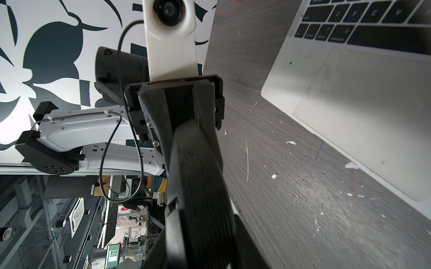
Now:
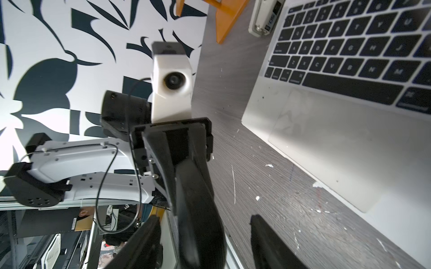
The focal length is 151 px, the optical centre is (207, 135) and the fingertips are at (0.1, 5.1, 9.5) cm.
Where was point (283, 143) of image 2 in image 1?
[313, 116]
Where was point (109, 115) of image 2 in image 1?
[105, 76]
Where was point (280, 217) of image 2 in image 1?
[300, 197]
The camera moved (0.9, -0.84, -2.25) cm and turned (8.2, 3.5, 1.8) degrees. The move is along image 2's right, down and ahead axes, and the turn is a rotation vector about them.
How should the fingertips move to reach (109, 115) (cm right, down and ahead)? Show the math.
In image 1: (105, 76)
Lens distortion: small, but non-square pixels can throw off triangulation
Estimated depth ≈ 21.4 cm
Right of the camera ≈ -13.8 cm
Down from the camera ≈ -2.6 cm
From the fingertips = (right, down, depth) - fingertips = (-13.8, -2.6, 21.4) - (0.1, 5.1, 9.5) = (-13.9, -7.7, 11.9) cm
Would the fingertips close on that exact spot? no
